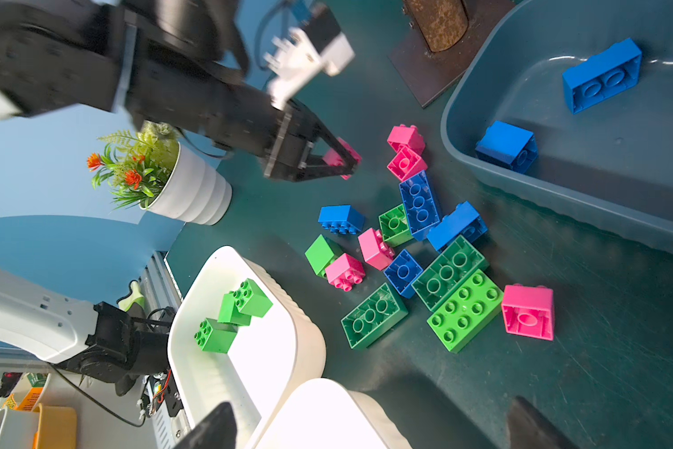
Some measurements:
(1) To push the small pink brick near column 527, row 302 closer to the green lego near column 381, row 311, which way in the camera image should the gripper shove it, left or right?
Solution: left
(2) If one arm comes in from the left edge of the photo and another from the right, which arm is nearer to the small pink brick near column 527, row 302, right or left?
Solution: right
(3) If the blue brick near column 599, row 78 were knocked straight sideways toward the farther of the photo's left and right edges, which edge would it head for, left or right?
Solution: left
(4) With image rows numbered from the top starting at zero, is the row number of the blue brick near column 599, row 78 larger than that of the green lego near column 381, row 311?
Solution: no
